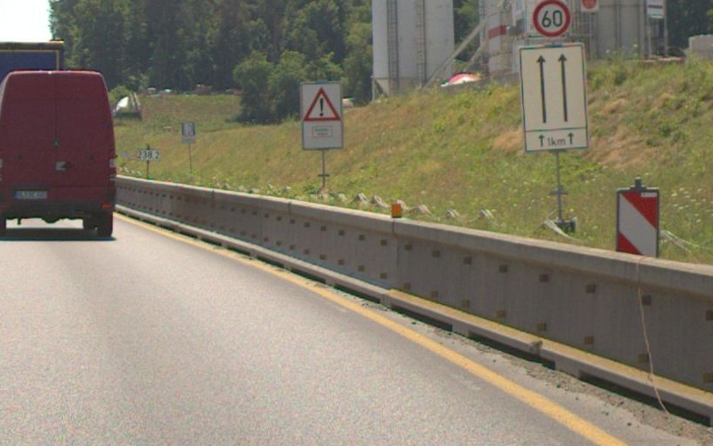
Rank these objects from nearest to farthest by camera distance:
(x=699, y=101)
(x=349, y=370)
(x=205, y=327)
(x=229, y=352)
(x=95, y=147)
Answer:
(x=349, y=370) → (x=229, y=352) → (x=205, y=327) → (x=95, y=147) → (x=699, y=101)

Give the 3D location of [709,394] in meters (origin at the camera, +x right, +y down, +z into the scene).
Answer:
(1.90, 0.92, 16.22)

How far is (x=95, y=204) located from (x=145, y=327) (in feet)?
74.5

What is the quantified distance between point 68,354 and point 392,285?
812 centimetres

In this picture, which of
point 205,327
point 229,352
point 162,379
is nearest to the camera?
point 162,379

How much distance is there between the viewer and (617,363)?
1858cm

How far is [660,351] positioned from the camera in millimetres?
17808

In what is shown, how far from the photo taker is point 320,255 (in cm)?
3474

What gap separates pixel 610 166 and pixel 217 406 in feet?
174

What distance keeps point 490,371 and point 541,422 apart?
12.2ft

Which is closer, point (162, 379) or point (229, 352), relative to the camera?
point (162, 379)

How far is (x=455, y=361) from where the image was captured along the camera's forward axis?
801 inches

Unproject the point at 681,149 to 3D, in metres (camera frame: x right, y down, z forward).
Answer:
(7.32, -1.66, 68.10)

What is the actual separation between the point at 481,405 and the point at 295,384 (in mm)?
1673

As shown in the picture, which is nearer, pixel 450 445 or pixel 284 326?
pixel 450 445

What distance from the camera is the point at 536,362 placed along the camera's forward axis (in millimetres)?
20313

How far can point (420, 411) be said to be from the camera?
1691 centimetres

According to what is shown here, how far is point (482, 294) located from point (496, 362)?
3.73 metres

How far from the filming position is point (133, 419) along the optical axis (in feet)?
54.1

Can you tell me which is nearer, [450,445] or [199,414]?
[450,445]

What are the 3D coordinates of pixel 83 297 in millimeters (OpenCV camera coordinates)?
(-2546, 694, 27989)

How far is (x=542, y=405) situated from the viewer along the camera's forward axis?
675 inches

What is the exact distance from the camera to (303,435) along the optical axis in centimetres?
1539
